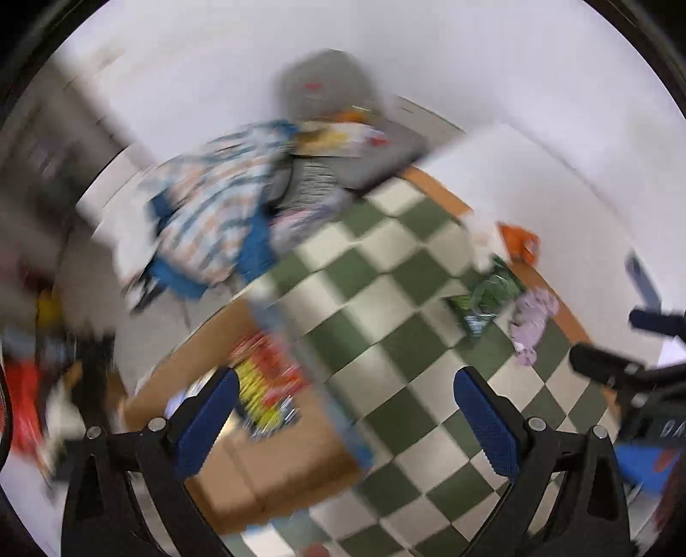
Camera distance of the green packet at (x=486, y=300)? 13.2 in
Seen from the camera, which is farther off, the striped blue-and-white cloth at (x=214, y=222) or the green-and-white checkered cloth at (x=377, y=300)? the striped blue-and-white cloth
Please identify which of the point at (x=221, y=297) and the lilac soft toy at (x=533, y=320) is nearest the camera. the lilac soft toy at (x=533, y=320)
How far off is the striped blue-and-white cloth at (x=214, y=222) from the green packet at (x=486, y=300)? 31.4 in
Camera-to-orange packet at (x=521, y=241) range? 13.8 in
Compute the depth of the cardboard box at (x=273, y=462) in camera coordinates. 12.5 in
